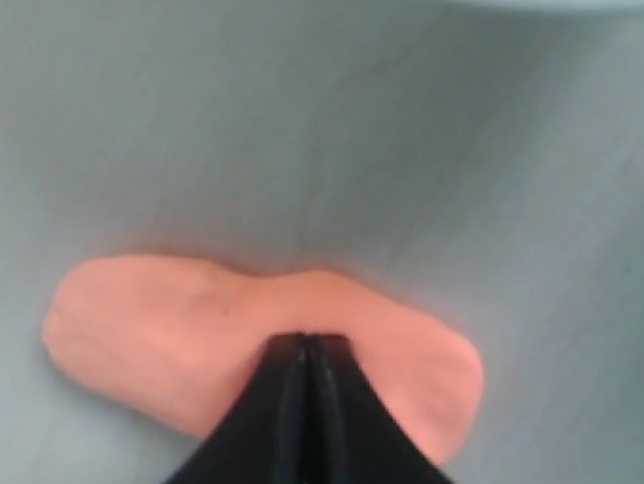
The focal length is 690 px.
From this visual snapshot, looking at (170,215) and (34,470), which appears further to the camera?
(34,470)

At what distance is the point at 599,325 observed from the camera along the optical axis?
0.382 feet

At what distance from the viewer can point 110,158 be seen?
114 mm

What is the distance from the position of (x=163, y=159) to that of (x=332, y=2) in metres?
0.037

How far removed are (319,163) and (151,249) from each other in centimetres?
3.3

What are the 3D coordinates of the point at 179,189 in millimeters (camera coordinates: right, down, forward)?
(-24, -9, 115)

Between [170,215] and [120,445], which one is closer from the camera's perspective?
[170,215]

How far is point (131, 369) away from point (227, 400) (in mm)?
17

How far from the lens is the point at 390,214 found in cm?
11.2

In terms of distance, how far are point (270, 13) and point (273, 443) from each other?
61 millimetres

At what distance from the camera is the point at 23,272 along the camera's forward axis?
0.406ft

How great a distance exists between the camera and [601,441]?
125 mm

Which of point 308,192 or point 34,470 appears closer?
point 308,192

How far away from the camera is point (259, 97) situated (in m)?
0.107

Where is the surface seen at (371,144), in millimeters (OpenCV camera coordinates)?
(8, -15, 108)

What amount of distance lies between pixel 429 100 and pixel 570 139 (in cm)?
2.2

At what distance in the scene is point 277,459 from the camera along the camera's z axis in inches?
3.13

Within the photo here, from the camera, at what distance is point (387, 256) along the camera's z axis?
115 mm

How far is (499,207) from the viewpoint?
0.362 ft

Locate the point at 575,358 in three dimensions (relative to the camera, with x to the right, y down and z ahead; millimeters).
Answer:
(42, 19, 119)

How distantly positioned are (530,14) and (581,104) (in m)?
0.015
